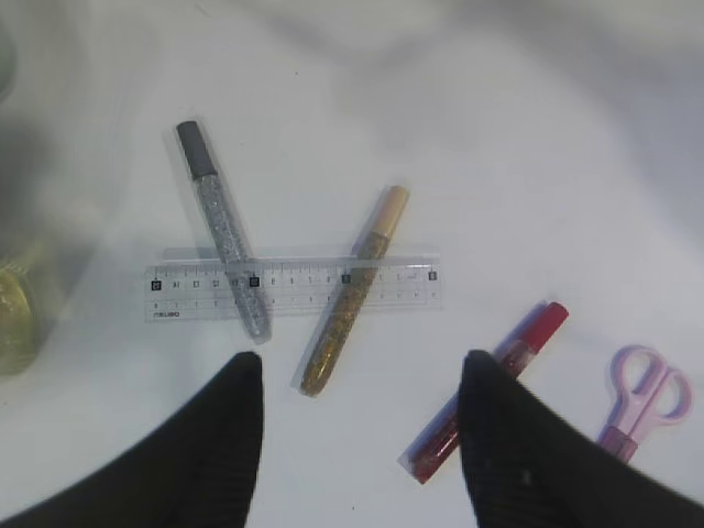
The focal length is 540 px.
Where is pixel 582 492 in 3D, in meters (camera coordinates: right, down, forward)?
(0.029, 0.031, 0.069)

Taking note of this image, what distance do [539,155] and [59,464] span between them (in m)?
0.32

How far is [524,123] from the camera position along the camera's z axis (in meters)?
0.35

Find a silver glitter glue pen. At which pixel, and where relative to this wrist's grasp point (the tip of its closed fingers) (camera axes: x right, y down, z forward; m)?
[222,245], offset (-0.074, -0.032, 0.179)

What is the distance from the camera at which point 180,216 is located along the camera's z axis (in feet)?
1.00

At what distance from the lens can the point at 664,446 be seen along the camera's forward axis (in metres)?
0.33

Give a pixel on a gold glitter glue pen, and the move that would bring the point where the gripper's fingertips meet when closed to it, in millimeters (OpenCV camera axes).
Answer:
(354, 290), offset (-1, -6, 182)

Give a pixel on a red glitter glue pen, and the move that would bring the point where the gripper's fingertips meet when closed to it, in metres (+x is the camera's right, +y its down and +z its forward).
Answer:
[442, 443], offset (0.047, 0.077, 0.178)

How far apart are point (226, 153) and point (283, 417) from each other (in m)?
0.15

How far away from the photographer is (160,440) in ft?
0.27

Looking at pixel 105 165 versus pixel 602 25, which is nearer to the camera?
pixel 105 165

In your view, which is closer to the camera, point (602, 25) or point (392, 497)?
point (392, 497)

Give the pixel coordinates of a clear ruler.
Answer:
(292, 286)

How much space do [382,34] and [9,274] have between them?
254 millimetres

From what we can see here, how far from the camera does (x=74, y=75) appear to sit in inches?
12.14

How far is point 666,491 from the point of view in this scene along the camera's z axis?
70 millimetres

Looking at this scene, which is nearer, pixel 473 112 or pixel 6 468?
pixel 6 468

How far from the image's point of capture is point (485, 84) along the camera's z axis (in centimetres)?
34.8

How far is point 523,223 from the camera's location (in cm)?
33.7

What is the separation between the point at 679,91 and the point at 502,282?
0.610ft

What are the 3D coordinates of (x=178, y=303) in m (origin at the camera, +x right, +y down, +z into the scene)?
(-0.095, 0.031, 0.297)
